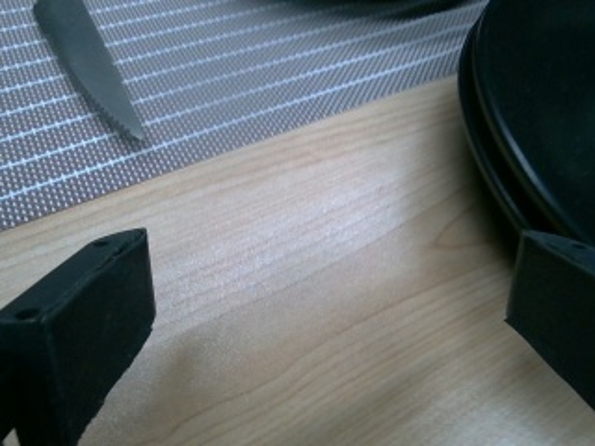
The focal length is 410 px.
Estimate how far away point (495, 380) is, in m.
0.115
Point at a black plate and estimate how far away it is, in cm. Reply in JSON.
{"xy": [581, 60], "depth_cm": 16.3}
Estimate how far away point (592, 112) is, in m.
0.149
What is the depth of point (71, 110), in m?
0.150
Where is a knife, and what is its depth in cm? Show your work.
Pixel: (69, 28)
Opposite edges: (73, 77), (110, 59)
Apparent size = √((110 − 73)² + (77 − 59)²) = 41 px
True size ≈ 1.6 cm
Distance = focal length × true size / apparent size = 410 × 1.6 / 41 = 16.0 cm
